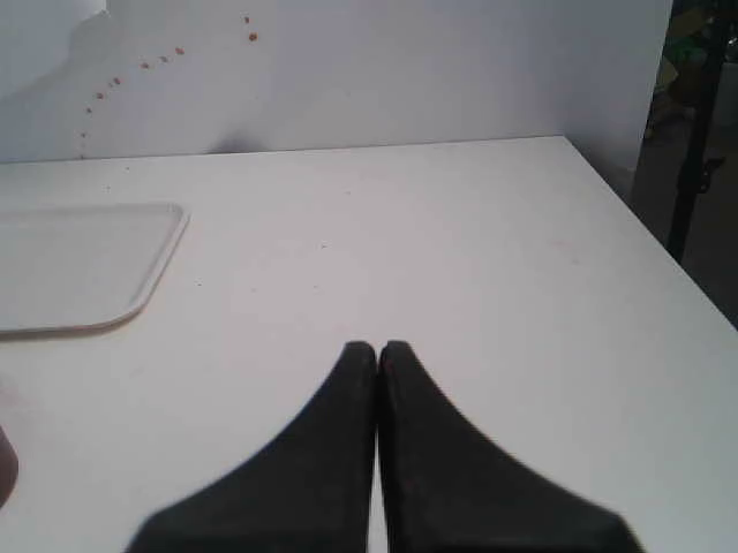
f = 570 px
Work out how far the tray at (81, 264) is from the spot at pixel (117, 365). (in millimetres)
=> They're about 152 mm apart.
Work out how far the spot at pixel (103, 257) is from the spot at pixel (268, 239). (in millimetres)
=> They're about 145 mm apart.
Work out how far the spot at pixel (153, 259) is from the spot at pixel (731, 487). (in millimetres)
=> They're about 445 mm apart.
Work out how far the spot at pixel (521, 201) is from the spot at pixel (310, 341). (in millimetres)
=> They're about 285 mm apart.
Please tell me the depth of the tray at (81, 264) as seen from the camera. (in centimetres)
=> It's roughly 50 cm from the lens.
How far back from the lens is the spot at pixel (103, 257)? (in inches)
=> Looks like 20 in.
